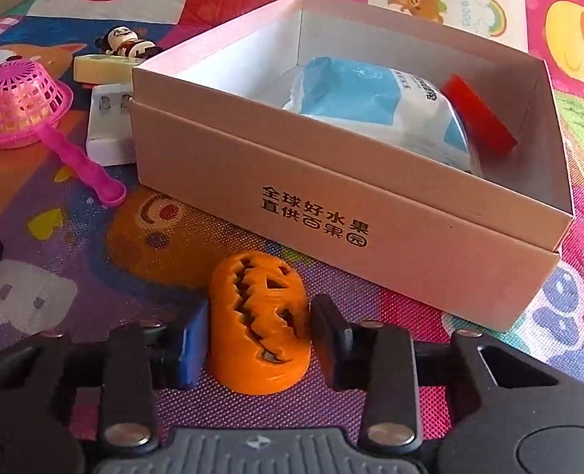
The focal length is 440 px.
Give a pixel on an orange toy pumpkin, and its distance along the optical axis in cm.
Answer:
(254,313), 12.8 cm

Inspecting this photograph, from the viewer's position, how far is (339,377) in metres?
0.10

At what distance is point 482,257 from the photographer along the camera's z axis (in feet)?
0.53

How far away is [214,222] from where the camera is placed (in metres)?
0.21

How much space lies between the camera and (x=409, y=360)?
8.2 centimetres

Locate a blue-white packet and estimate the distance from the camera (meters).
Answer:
(374, 98), 0.236 meters

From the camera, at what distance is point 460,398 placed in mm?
78

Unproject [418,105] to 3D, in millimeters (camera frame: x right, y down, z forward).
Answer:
(72, -72, 235)

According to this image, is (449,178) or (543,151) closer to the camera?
(449,178)

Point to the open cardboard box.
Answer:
(314, 212)

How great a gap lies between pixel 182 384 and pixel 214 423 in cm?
5.8

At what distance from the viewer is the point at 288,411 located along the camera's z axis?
0.15 meters

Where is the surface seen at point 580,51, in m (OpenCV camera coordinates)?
(0.366, -0.220, 0.438)

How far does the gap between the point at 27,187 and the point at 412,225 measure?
202 millimetres

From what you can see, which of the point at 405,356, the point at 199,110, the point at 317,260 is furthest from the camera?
the point at 317,260

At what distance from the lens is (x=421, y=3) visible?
438 millimetres

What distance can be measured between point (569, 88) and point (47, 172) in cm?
51.4

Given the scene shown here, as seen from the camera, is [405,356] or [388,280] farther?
[388,280]

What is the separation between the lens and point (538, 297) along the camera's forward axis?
19.9 cm

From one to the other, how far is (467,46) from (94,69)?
0.875ft
